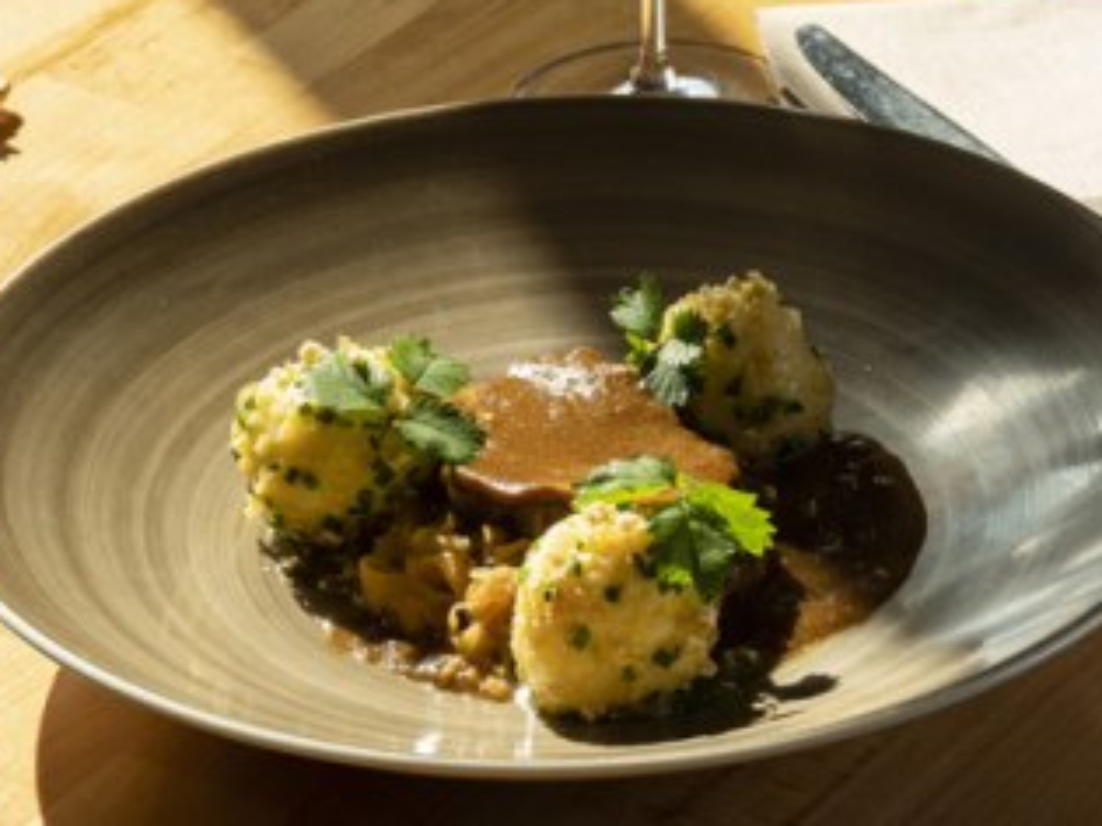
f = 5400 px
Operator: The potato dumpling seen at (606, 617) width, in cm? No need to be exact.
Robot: Around 4 cm.
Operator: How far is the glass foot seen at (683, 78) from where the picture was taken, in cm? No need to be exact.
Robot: Around 141 cm.
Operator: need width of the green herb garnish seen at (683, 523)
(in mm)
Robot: Around 24 mm.
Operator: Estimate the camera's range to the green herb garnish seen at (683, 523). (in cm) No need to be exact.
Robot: Around 113 cm.
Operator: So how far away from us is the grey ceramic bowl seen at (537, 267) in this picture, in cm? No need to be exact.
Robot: Around 129 cm.
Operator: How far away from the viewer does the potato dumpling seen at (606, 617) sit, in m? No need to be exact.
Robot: Around 1.13 m.
